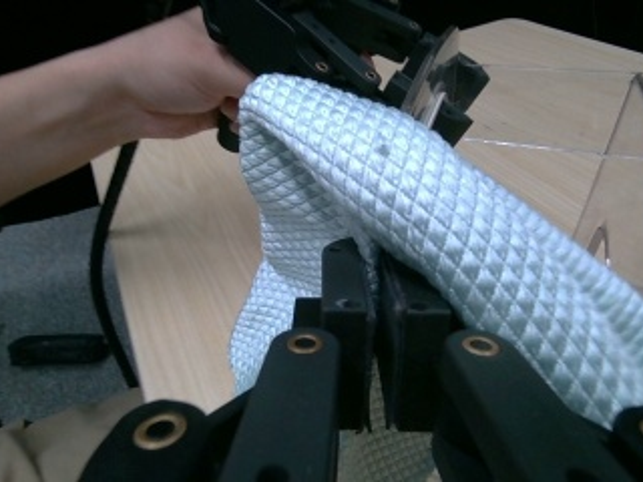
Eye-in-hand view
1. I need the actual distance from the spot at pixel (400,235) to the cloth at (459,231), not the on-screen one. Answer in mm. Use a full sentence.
The 3D distance between the spot at pixel (400,235) and the cloth at (459,231) comes to 10 millimeters.
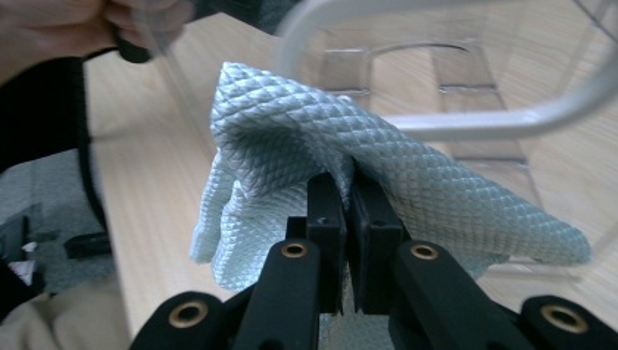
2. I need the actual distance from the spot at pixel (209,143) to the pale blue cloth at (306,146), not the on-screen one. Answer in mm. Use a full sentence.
The 3D distance between the spot at pixel (209,143) and the pale blue cloth at (306,146) comes to 182 millimeters.
